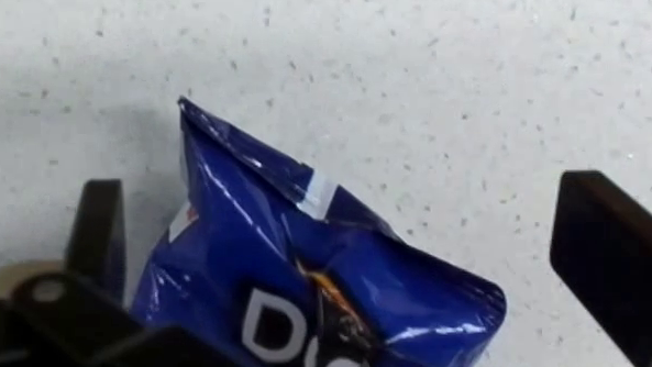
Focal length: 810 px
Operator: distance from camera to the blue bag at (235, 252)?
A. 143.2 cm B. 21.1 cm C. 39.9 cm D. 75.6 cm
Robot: B.
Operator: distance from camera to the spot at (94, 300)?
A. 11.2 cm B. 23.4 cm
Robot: A.
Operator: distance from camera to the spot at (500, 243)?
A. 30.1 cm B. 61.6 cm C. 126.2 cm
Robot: A.
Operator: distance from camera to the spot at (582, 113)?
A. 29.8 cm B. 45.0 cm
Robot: A.
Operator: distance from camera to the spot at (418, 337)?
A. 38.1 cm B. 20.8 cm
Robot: B.
